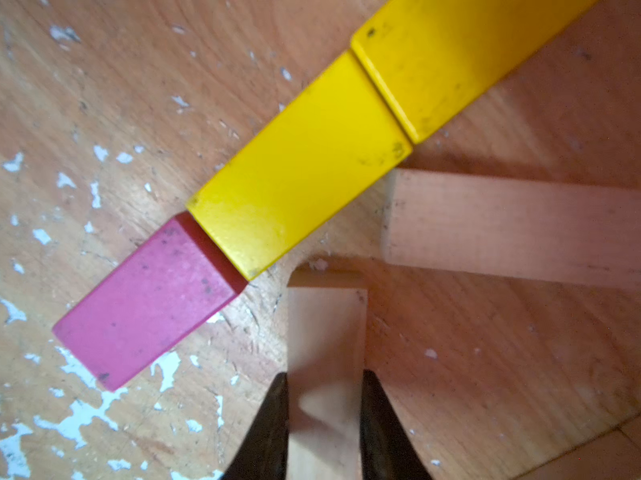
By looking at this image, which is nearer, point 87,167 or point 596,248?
point 596,248

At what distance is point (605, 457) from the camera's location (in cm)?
9.5

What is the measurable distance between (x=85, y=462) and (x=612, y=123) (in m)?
0.232

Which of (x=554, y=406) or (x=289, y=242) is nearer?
(x=289, y=242)

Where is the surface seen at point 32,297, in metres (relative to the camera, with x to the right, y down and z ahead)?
(-0.111, 0.021, 0.107)

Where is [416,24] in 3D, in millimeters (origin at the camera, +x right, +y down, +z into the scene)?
(22, -46, 60)

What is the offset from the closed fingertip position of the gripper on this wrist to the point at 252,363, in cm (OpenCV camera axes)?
(-2.9, -0.5, 0.8)

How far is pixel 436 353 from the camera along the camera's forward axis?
96 millimetres

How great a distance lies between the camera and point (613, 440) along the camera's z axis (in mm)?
96

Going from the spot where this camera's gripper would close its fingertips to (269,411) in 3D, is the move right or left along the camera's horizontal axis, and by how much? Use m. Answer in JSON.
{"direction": "left", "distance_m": 0.017}

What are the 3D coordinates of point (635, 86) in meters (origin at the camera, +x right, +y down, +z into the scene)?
(0.086, -0.039, 0.070)

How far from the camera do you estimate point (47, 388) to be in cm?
11.7

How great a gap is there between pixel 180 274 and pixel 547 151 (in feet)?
0.367

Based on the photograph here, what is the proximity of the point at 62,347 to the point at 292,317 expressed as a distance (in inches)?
4.02

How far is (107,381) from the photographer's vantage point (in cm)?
9.3

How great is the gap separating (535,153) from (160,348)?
12.7cm

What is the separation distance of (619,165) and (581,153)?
12mm

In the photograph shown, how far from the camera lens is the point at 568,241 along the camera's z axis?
0.069 metres

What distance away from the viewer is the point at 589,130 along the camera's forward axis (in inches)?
2.90

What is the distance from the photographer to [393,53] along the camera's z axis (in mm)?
62

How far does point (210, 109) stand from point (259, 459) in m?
0.089

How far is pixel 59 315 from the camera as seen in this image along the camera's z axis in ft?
0.353

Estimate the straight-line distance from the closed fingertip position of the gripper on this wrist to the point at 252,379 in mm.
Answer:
31

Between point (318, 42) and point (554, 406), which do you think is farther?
point (554, 406)

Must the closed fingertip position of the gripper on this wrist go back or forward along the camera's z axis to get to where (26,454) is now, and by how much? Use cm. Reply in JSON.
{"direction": "forward", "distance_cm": 3.2}
